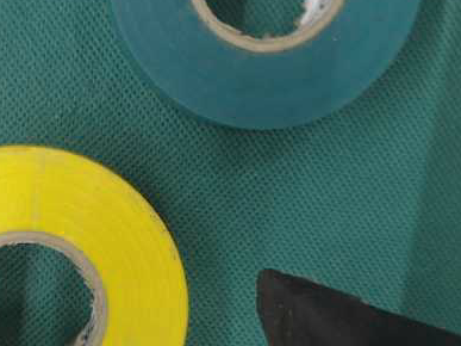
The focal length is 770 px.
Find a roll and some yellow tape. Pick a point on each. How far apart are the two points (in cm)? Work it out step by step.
Roll: pixel (240, 80), depth ≈ 16.8 cm
Yellow tape: pixel (38, 193), depth ≈ 17.0 cm
Difference across the image ≈ 5.0 cm
Depth difference = 17.0 − 16.8 = 0.2 cm
Straight-line distance = √(difference across the image² + depth difference²) = √(5.0² + 0.2²) = 5.0 cm
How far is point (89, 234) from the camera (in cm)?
17.1
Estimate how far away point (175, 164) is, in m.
0.187
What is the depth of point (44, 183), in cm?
16.9
